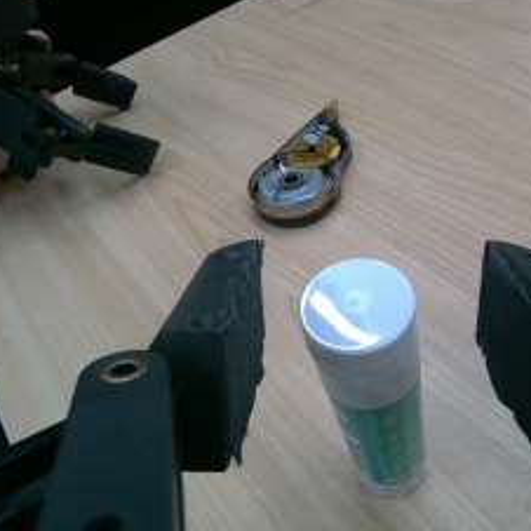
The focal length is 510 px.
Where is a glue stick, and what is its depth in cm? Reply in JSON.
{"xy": [365, 374], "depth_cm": 11.7}
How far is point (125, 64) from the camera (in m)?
0.442
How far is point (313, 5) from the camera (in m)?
0.453
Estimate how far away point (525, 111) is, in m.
0.299
